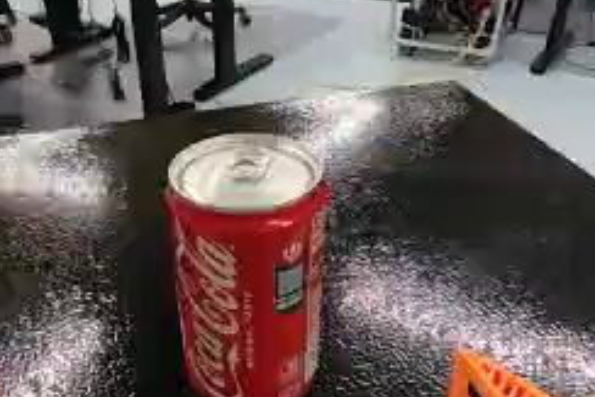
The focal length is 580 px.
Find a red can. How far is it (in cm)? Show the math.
Position in the image: (247, 193)
Endpoints: (176, 275), (323, 275)
Size in pixels = 323 − 176 = 147 px
Physical size ≈ 5.3 cm
Depth = focal length × physical size ÷ size in pixels = 580 × 5.3 ÷ 147 = 20.9 cm
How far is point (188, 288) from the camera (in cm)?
21.6
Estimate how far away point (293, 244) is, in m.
0.197
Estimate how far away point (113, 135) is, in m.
0.481
